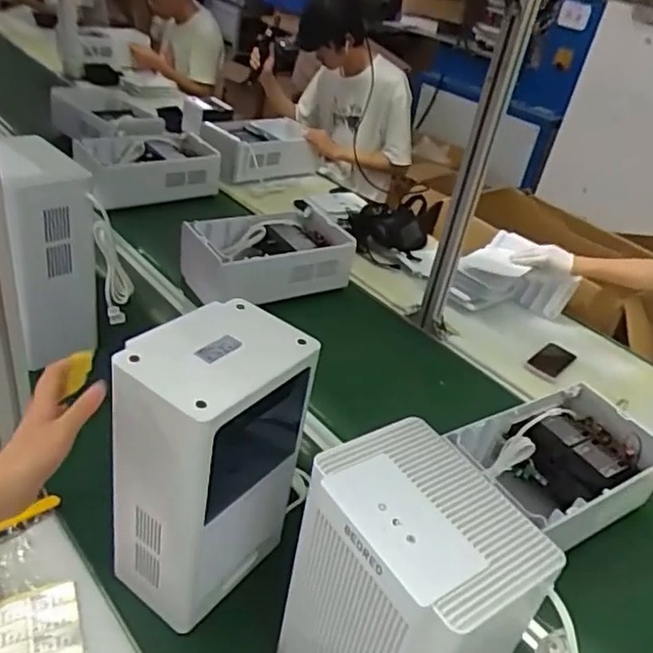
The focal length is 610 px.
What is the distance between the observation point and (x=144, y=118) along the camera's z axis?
190.5 cm

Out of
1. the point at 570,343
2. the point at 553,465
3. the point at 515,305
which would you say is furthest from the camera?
the point at 515,305

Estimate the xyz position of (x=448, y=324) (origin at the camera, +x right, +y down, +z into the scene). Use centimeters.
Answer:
(27.9, -0.5, 139.8)

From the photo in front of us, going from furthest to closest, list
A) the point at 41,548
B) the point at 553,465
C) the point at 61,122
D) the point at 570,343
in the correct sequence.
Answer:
1. the point at 61,122
2. the point at 570,343
3. the point at 553,465
4. the point at 41,548

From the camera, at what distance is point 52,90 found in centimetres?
194.8

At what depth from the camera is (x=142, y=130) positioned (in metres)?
1.857

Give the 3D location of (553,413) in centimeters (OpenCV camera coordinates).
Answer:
(38.0, 14.6, 102.3)

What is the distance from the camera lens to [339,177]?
84.79 inches

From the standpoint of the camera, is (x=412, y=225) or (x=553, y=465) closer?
(x=553, y=465)

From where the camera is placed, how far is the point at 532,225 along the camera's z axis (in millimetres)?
2004

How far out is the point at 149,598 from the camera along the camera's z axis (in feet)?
2.461

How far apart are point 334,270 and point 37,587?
2.949 ft

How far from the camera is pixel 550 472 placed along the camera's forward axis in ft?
3.201

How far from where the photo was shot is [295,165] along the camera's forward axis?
81.85 inches

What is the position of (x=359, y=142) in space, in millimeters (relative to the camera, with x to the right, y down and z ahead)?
(111, -621, 2062)

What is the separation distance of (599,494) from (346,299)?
82.4cm

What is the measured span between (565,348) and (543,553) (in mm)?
983

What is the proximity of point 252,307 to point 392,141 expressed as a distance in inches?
56.60

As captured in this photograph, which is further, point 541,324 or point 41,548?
point 541,324

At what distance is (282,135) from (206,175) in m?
0.368

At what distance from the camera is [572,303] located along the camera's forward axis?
1548 millimetres

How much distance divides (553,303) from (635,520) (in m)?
0.598
